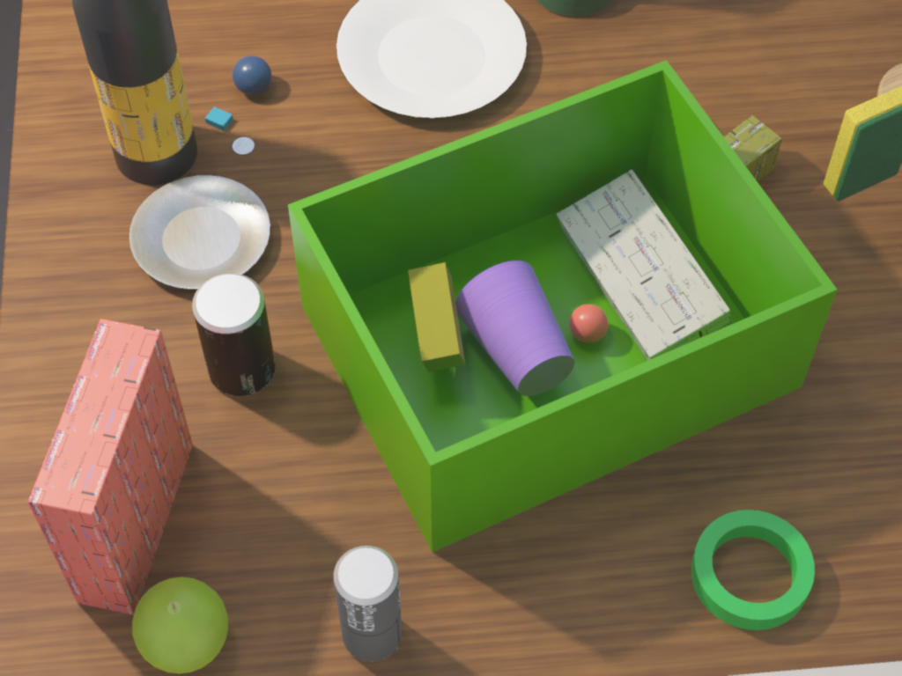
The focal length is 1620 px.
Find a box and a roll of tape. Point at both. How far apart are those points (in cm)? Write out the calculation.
Box: pixel (114, 467), depth ≈ 131.4 cm
Roll of tape: pixel (769, 533), depth ≈ 147.9 cm
Offset in the image plane ≈ 56.8 cm
Depth offset = 147.9 - 131.4 = 16.5 cm
Total distance = √(offset in the image plane² + depth offset²) = √(56.8² + 16.5²) = 59.1 cm
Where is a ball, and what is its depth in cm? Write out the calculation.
Location: (252, 75)
Edge pixels: (232, 75), (271, 75)
Apparent size = 271 - 232 = 39 px
Physical size ≈ 4.2 cm
Depth = focal length · physical size / apparent size = 1620 · 4.2 / 39 = 174.5 cm
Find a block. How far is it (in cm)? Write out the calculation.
Location: (436, 317)
Edge pixels: (428, 266), (444, 368)
Apparent size = √((444 - 428)² + (368 - 266)²) = 103 px
Physical size ≈ 10.0 cm
Depth = focal length · physical size / apparent size = 1620 · 10.0 / 103 = 157.3 cm
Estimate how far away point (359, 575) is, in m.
1.328
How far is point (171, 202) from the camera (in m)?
1.686
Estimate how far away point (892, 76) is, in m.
1.775
